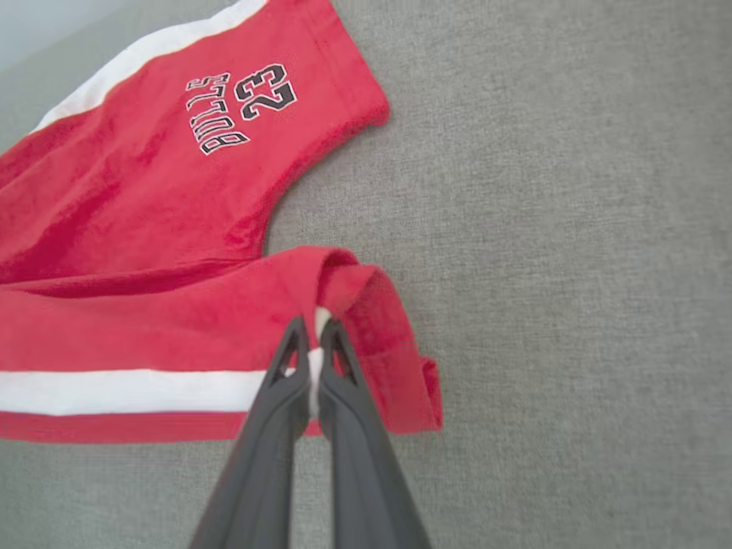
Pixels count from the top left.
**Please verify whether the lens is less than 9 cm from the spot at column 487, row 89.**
No.

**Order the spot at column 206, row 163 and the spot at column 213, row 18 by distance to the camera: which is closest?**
It's the spot at column 206, row 163.

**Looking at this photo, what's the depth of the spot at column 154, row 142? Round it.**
Maybe 20 cm.

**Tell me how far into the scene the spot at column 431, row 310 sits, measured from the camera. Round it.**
It's roughly 16 cm from the lens.

